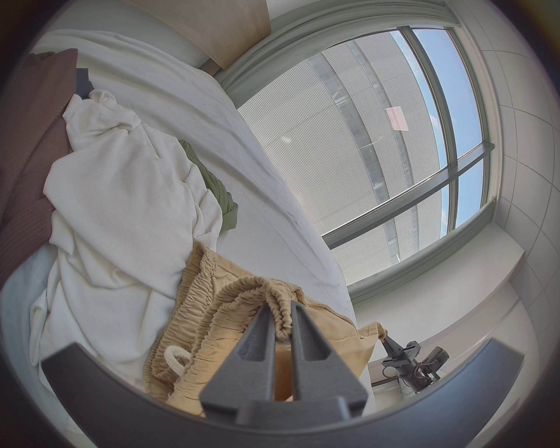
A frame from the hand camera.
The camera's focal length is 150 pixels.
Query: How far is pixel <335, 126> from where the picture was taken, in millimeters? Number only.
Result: 961
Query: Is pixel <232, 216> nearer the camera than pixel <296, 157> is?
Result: Yes
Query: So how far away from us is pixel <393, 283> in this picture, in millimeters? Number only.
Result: 1490
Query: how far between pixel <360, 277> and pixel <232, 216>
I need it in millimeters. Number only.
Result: 1838
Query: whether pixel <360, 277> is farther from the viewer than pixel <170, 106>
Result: Yes
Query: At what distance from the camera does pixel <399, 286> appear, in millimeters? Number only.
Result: 1517
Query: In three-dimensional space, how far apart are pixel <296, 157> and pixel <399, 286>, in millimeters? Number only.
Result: 1962
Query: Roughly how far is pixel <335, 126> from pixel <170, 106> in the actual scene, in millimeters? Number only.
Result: 1088
